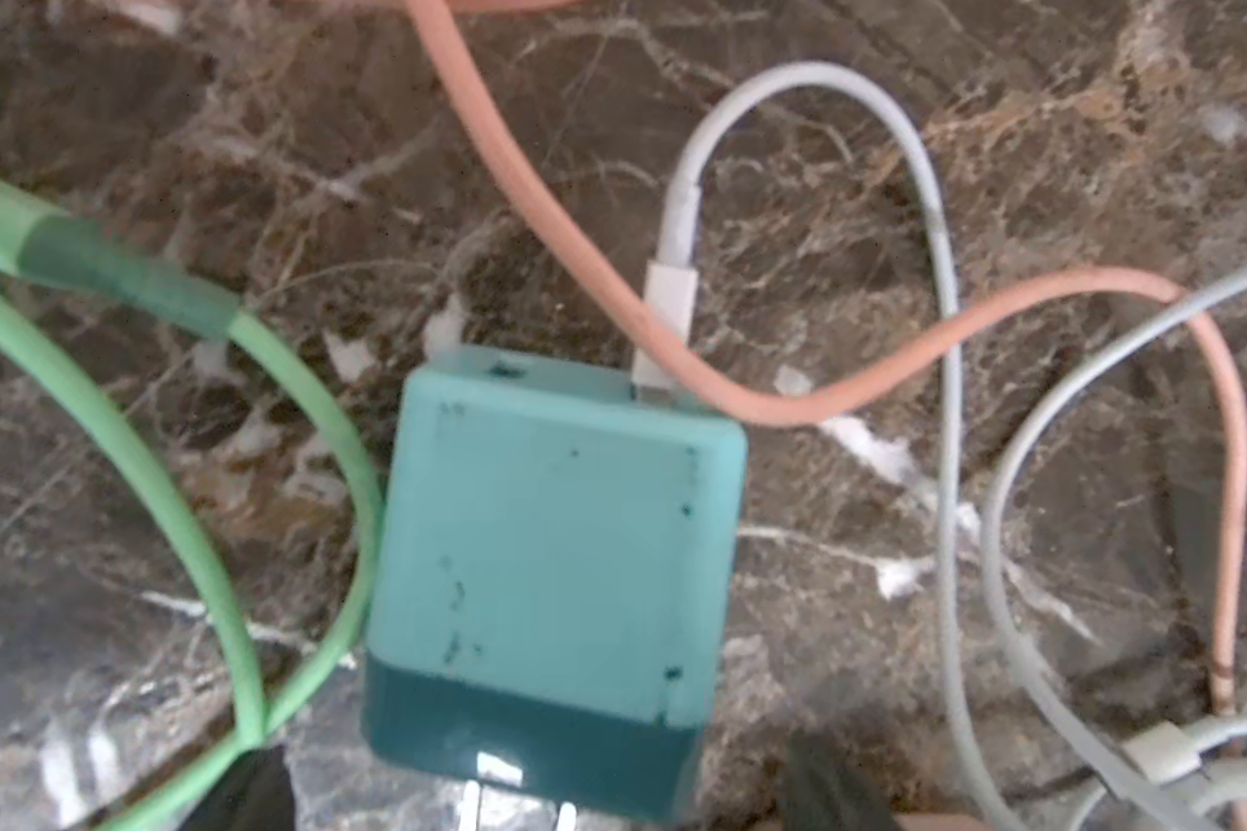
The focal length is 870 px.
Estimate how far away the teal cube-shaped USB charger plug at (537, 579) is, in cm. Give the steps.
True span ≈ 4.0 cm
Opposite edges: (383, 556), (725, 608)
Span in the image = √((725 - 383)² + (608 - 556)²) = 346 px
Distance from the camera = focal length × true span / span in the image = 870 × 4.0 / 346 = 10.1 cm
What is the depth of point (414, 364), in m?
0.12
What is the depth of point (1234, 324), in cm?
16.5
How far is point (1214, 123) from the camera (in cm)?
15.9
